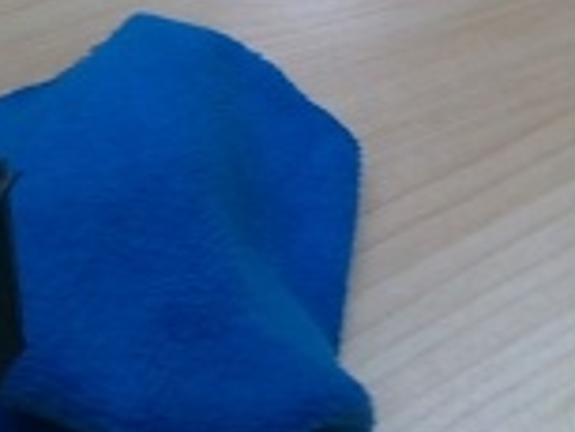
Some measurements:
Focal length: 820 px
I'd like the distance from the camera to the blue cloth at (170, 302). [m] 0.155 m or so.
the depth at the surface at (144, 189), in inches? 6.6 in or so.
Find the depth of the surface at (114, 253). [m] About 0.159 m.
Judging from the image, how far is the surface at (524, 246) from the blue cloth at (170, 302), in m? Roughly 0.126 m in a straight line.
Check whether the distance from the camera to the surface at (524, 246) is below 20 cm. No.
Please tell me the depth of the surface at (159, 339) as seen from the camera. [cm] Estimated at 15.1 cm.
